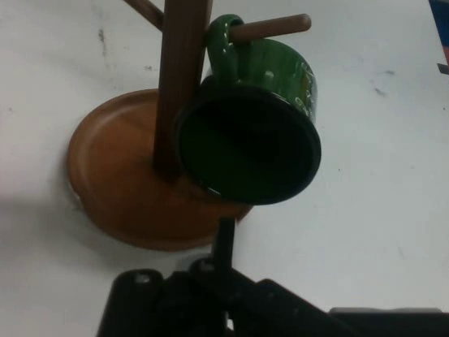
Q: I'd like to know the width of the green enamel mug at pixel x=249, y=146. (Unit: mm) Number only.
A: 73
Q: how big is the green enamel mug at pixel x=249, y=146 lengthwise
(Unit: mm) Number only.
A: 105
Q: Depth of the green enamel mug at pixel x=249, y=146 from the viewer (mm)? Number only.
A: 343
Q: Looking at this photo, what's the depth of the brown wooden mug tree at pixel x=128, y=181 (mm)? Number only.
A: 361
